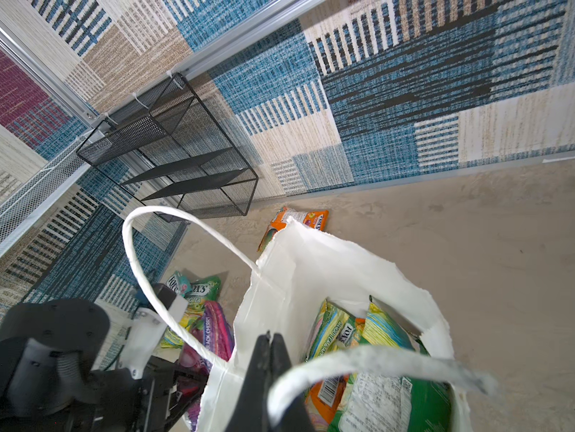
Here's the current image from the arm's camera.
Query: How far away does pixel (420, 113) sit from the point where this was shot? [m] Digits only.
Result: 0.475
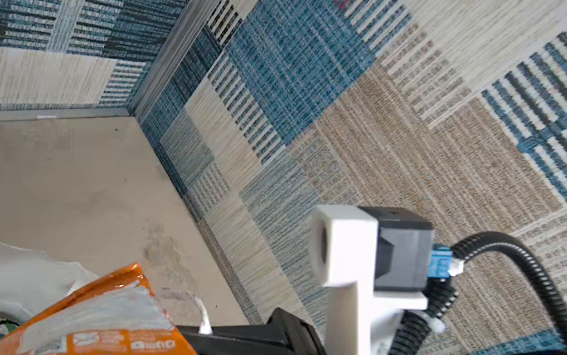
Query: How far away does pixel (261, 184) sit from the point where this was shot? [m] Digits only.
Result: 0.721
